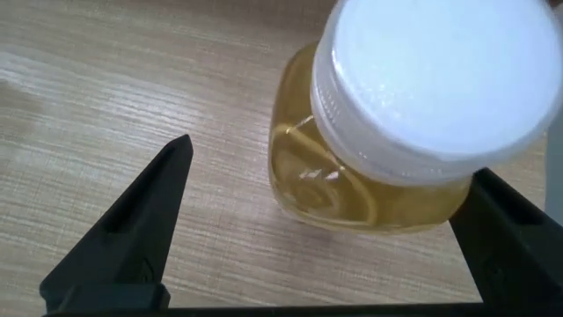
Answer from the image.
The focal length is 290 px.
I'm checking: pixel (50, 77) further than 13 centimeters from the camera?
yep
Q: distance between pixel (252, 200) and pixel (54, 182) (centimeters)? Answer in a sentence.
Taking depth into account, pixel (252, 200) and pixel (54, 182) are 15.4 centimeters apart.
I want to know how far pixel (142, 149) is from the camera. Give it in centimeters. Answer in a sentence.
By my estimate, pixel (142, 149) is 22.5 centimeters from the camera.
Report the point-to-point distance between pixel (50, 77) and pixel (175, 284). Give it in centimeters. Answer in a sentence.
Between pixel (50, 77) and pixel (175, 284), the distance is 20.0 centimeters.
